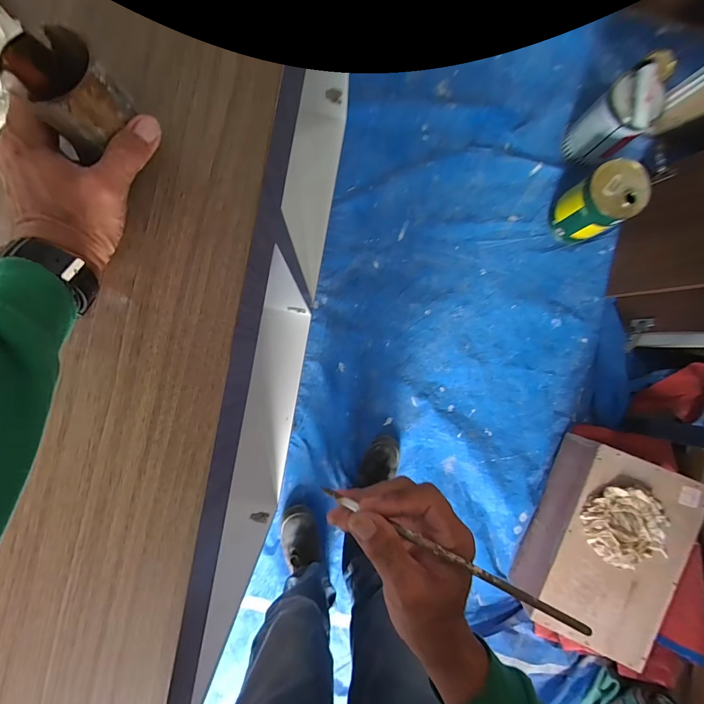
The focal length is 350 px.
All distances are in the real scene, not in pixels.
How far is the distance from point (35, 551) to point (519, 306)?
3.893 feet

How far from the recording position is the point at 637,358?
1.03 metres

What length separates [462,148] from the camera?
1.10 metres

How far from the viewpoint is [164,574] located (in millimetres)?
304

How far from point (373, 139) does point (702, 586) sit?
4.996 feet

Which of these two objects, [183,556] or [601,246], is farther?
[601,246]

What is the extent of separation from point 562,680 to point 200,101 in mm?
1626

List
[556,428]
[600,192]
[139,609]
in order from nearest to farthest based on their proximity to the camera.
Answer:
[139,609], [600,192], [556,428]

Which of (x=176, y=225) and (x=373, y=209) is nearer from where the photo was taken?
(x=176, y=225)

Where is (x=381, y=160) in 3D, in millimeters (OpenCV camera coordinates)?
(92, -591, 1081)

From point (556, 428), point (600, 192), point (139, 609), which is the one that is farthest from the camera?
point (556, 428)

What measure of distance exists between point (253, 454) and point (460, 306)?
2.533 ft

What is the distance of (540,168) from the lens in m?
1.11

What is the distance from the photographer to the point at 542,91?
3.632ft

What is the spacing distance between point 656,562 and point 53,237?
1.30 metres

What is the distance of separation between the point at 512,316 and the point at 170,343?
1.04 m

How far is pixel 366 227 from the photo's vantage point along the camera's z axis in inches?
42.96

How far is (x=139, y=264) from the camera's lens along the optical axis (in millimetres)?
311

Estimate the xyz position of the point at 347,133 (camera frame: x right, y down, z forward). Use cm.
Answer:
(-1.4, -66.2, 106.4)

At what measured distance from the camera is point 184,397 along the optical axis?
311 millimetres

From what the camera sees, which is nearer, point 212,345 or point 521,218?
point 212,345

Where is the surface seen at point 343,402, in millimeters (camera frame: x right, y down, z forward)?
(-26, 157, 1080)

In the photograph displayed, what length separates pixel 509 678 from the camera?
0.886 ft
